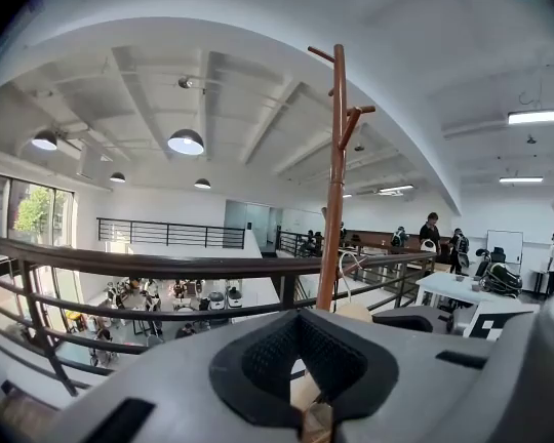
range to the surface at x=395, y=196 (centimetres) = 540
the surface at x=206, y=224 or the surface at x=362, y=167 in front = surface at x=362, y=167
true distance the surface at x=192, y=169 to the surface at x=395, y=196 (centimetres) = 813
distance from the surface at x=289, y=183 to the surface at x=281, y=162 (centimetres) = 129
sensor-to-surface at x=263, y=312 distance (centimetres) = 66
measured depth of the surface at x=281, y=162 (centimetres) = 610
